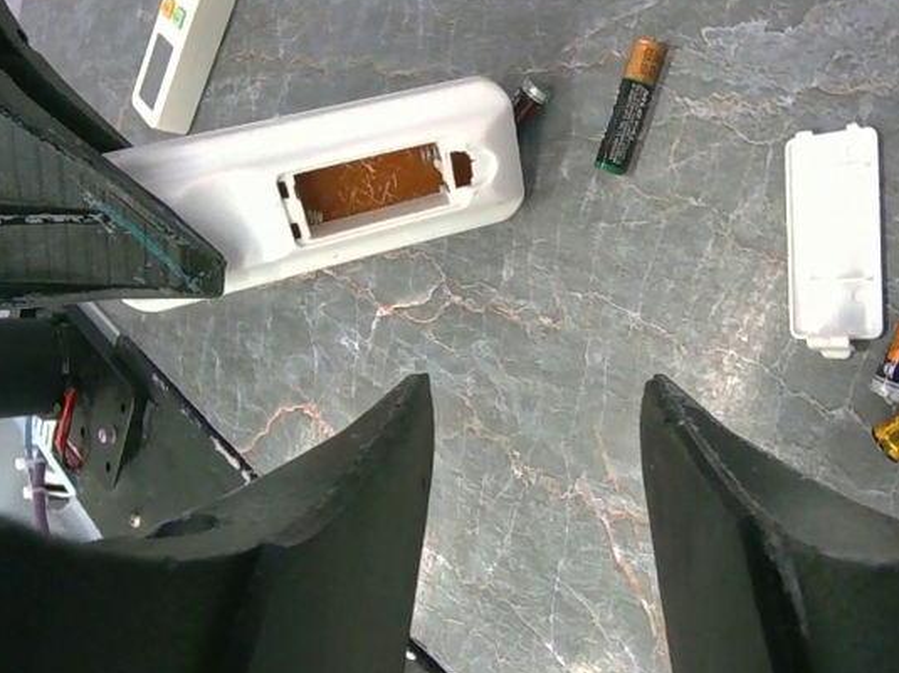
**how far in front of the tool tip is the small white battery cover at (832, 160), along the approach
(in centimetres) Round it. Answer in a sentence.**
For the fingertips to be even with the small white battery cover at (832, 160), the arm must advance 7 cm.

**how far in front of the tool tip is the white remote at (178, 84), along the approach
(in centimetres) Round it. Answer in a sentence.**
For the fingertips to be even with the white remote at (178, 84), the arm must advance 25 cm.

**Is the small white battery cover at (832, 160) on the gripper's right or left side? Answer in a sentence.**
The lateral correction needed for the small white battery cover at (832, 160) is to the right.

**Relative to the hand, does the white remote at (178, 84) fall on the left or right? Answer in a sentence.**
To line up with the white remote at (178, 84), the gripper must shift left.

